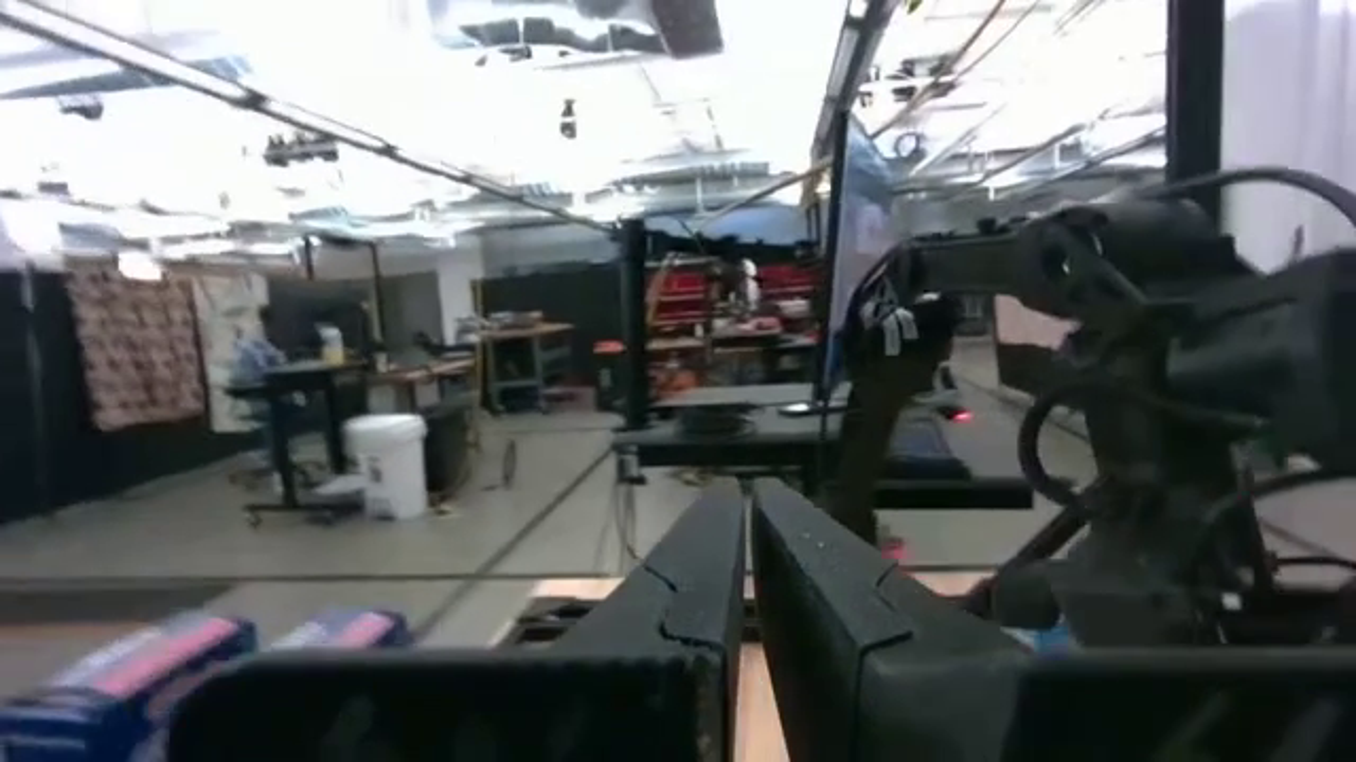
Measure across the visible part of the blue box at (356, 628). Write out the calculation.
Physical size ≈ 4.2 cm
Opposite edges: (297, 628), (407, 628)
Size in pixels = 407 − 297 = 110 px
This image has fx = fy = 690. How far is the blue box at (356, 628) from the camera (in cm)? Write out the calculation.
Distance = focal length × physical size / size in pixels = 690 × 4.2 / 110 = 26.3 cm
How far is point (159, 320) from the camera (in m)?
4.785
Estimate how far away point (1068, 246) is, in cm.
33.1
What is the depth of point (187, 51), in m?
3.468
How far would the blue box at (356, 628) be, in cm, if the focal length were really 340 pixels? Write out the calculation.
Distance = focal length × physical size / size in pixels = 340 × 4.2 / 110 = 13.0 cm
